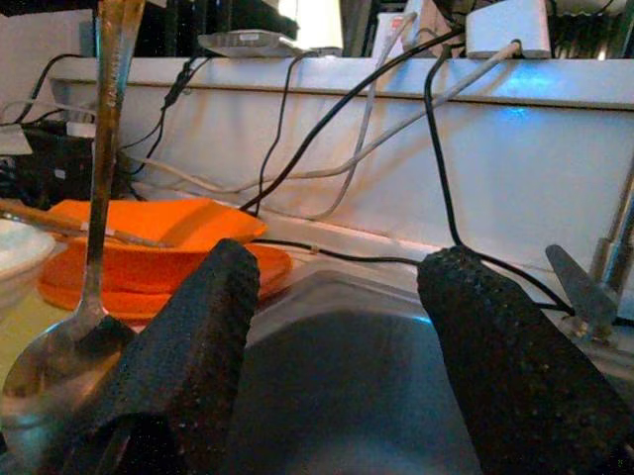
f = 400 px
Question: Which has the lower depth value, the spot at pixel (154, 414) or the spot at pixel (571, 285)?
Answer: the spot at pixel (154, 414)

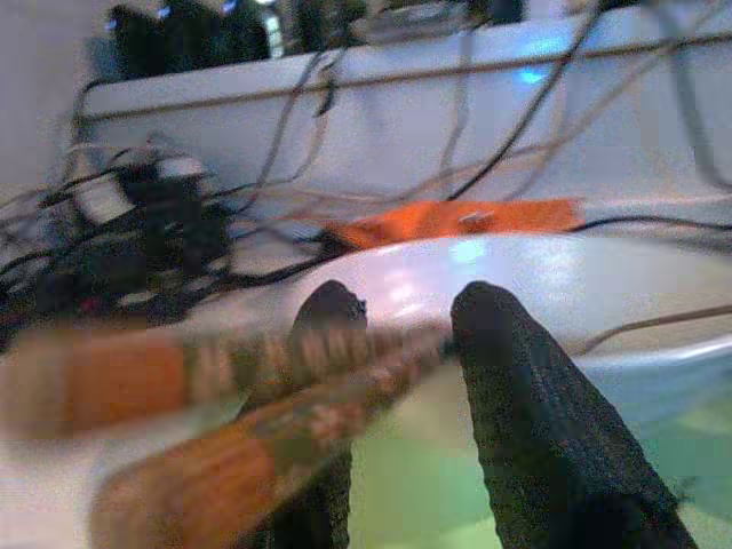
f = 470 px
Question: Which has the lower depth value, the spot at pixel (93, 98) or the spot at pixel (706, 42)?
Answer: the spot at pixel (706, 42)

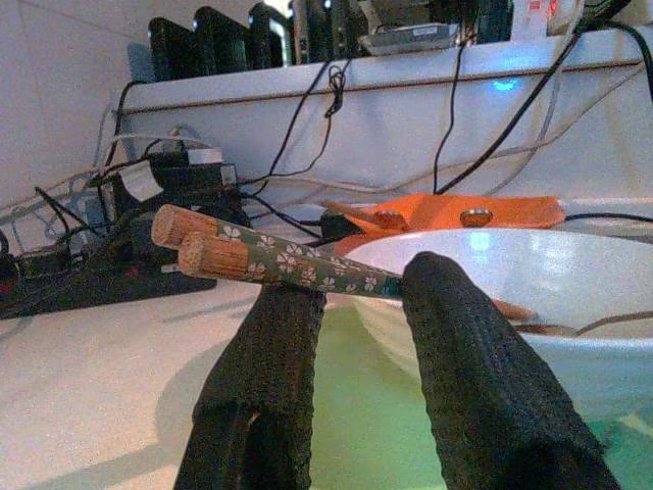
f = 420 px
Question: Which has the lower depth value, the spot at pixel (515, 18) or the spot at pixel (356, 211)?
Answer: the spot at pixel (356, 211)

